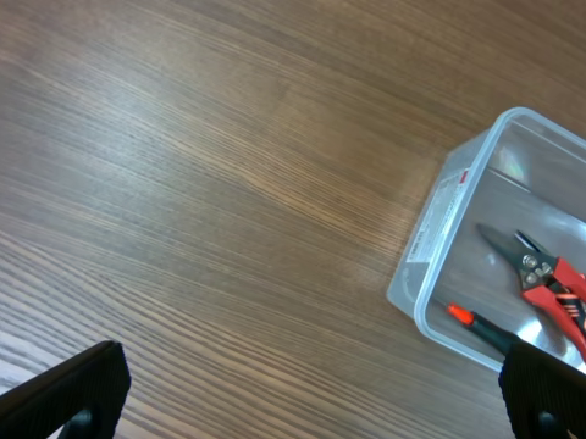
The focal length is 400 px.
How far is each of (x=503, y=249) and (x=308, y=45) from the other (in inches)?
10.64

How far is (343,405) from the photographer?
0.355 m

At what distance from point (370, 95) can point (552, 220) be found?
0.731 ft

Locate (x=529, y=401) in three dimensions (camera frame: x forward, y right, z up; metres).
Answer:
(0.081, 0.051, -0.039)

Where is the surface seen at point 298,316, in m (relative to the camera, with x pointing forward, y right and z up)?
(0.355, 0.006, -0.087)

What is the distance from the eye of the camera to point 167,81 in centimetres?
35.6

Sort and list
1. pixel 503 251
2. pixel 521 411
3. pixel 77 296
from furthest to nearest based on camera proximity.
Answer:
1. pixel 503 251
2. pixel 77 296
3. pixel 521 411

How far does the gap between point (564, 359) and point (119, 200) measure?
1.473ft

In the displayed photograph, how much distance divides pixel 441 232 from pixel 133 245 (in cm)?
25.1

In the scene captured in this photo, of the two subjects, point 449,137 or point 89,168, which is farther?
point 449,137

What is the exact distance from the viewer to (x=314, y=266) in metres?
0.359

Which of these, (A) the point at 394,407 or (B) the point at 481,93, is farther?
(B) the point at 481,93

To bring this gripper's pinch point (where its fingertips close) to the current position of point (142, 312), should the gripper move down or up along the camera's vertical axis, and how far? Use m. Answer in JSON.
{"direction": "down", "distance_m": 0.045}

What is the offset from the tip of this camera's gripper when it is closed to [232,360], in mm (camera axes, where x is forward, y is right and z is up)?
(253, -57, -89)

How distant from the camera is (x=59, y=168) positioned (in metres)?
0.343

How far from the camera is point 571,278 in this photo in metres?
0.352

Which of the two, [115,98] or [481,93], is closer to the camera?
[115,98]

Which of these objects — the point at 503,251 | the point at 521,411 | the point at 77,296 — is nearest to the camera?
the point at 521,411

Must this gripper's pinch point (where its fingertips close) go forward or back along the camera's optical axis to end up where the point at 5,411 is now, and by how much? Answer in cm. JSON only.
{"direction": "back", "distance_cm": 3.1}

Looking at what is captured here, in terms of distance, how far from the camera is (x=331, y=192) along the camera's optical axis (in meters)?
0.364

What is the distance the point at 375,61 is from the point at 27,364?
0.401 metres

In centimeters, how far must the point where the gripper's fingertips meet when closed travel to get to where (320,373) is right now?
28.0

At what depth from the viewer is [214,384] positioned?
34.5 centimetres

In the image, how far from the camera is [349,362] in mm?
357

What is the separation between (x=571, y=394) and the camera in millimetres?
67

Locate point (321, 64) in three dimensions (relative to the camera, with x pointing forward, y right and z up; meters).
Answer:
(0.370, 0.027, 0.146)

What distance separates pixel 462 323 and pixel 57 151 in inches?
15.41
